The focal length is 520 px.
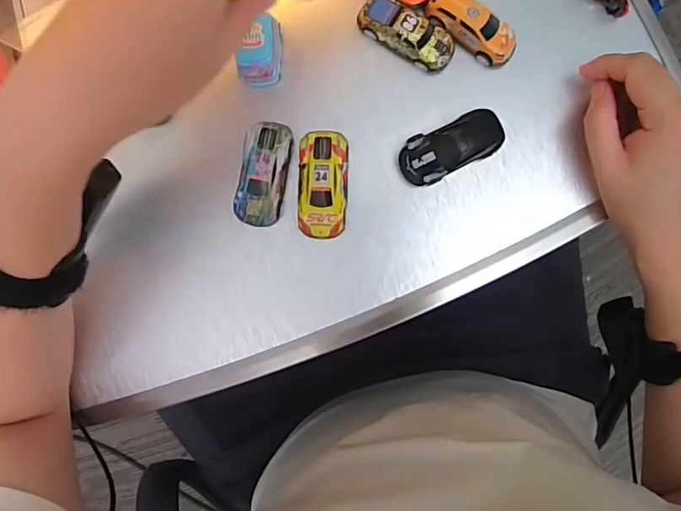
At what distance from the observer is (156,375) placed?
34.5 centimetres

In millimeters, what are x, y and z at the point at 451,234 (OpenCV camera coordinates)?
(71, -12, 327)

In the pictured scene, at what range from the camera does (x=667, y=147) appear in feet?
0.836

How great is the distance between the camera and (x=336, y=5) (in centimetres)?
32.3

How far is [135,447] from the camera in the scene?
1.037 m

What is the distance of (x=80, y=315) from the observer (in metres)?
0.349

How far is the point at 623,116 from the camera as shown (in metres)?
0.285

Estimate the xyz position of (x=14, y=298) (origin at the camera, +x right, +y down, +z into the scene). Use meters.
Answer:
(-0.151, 0.025, 0.211)

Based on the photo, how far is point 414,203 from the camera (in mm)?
328

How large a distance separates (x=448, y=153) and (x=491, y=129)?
1.31 inches

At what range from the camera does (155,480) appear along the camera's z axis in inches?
18.57

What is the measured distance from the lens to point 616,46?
31.8cm

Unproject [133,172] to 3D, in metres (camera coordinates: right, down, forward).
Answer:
(-0.146, -0.057, 0.344)
